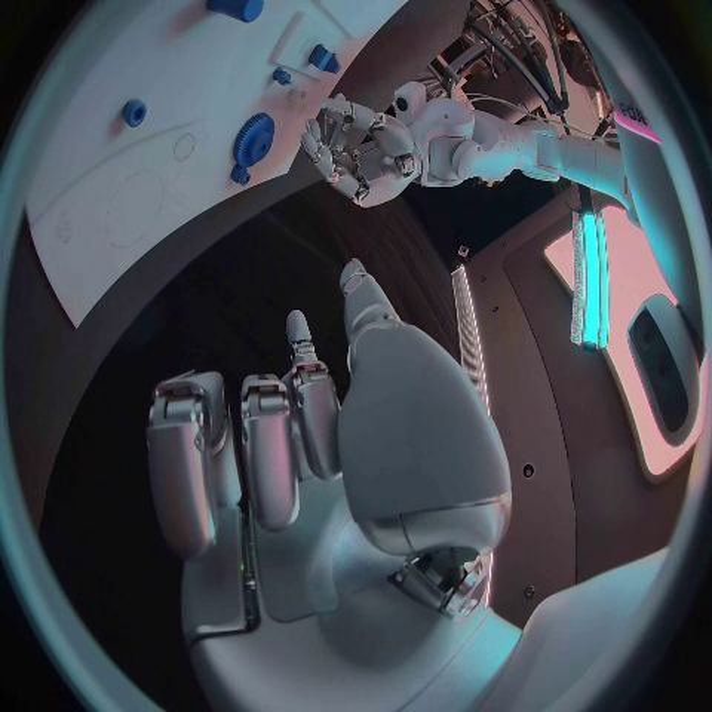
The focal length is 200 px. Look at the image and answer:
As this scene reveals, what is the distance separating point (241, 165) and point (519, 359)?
222.0 cm

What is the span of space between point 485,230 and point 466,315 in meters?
1.148

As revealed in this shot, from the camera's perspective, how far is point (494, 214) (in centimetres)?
213.4

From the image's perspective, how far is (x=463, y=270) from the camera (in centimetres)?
276.1

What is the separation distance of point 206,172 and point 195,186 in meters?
0.018

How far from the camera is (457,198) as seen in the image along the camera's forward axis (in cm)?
209.8

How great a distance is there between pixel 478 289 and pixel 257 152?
9.370ft

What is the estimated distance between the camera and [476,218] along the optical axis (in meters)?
2.237

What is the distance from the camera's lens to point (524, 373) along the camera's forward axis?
56.12 inches

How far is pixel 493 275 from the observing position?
2176 mm

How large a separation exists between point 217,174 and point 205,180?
0.018 metres

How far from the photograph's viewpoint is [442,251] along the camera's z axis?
8.779ft

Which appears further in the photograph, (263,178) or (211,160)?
(263,178)

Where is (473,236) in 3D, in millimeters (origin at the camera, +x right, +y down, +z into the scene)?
(1833, -1417, 2428)

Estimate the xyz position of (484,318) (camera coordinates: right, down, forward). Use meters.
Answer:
(1.608, -0.358, 2.065)

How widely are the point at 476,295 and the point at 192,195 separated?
2870mm

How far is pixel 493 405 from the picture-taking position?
1567mm

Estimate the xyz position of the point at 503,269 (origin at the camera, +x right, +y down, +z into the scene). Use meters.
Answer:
(2.006, -0.906, 2.064)

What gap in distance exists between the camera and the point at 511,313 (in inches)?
69.68
